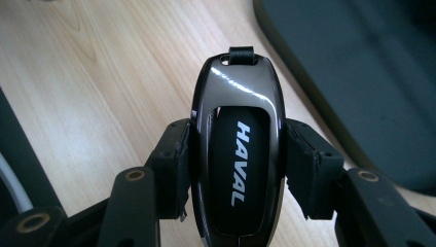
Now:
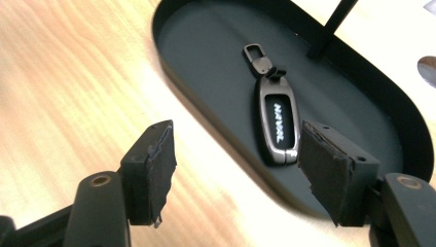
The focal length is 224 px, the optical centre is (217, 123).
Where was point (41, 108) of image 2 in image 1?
[146, 48]
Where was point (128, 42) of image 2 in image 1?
out of view
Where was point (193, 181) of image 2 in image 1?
hidden
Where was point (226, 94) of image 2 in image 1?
[316, 54]
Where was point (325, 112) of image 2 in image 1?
[414, 86]
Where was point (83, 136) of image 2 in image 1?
[183, 79]
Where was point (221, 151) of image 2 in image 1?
[303, 110]
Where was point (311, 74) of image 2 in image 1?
[411, 42]
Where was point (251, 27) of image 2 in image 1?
out of view
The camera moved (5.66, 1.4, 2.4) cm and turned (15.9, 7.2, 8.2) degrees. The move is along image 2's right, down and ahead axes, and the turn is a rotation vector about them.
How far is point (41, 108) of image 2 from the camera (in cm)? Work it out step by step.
Match in image 1: (146, 48)
Lens distortion: small
Corrected for the turn = (146, 48) rotated by (-15.9, -7.2, -8.2) degrees = (112, 123)
Shift in x = 112 - 41 = 71 px
Pixels from centre = 112 - 217 = -105 px
Depth = (focal length * move right - pixels from centre * move ahead) / shift = (224 * 5.66 - (-105) * 2.4) / 71 = (1267.84 - (-252)) / 71 = 1519.84 / 71 = 21.4 cm
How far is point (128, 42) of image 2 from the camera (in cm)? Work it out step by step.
Match in image 1: out of view, so can't triangulate
Estimated depth: about 24.5 cm
